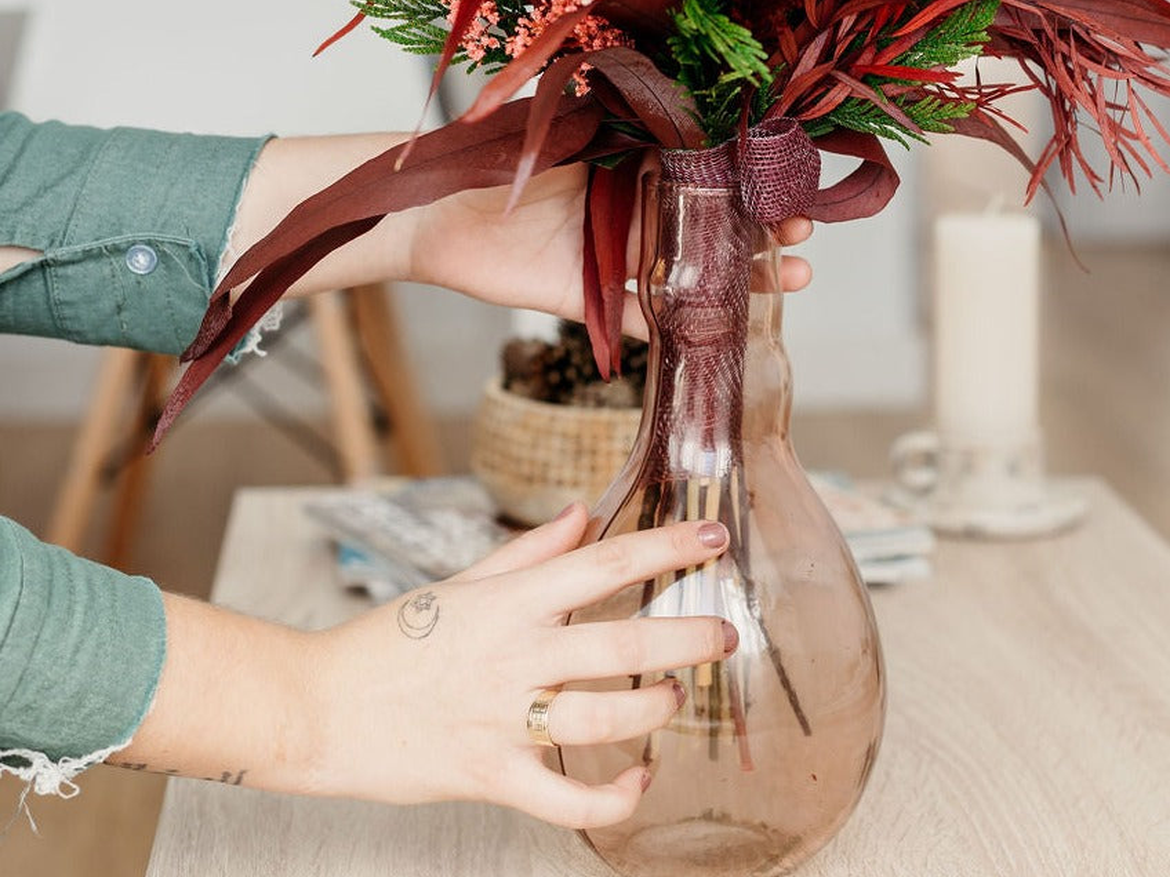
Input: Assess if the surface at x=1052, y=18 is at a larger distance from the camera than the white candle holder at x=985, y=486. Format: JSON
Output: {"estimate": false}
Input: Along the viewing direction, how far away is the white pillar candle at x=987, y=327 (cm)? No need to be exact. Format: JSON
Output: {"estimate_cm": 156}
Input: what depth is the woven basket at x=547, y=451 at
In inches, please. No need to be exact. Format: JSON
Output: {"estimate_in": 57}
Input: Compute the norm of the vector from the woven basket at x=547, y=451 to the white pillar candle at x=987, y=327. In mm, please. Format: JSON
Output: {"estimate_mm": 265}
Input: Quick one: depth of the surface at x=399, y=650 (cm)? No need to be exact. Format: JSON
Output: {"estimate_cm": 102}
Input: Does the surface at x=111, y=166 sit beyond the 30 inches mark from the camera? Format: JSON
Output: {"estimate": true}
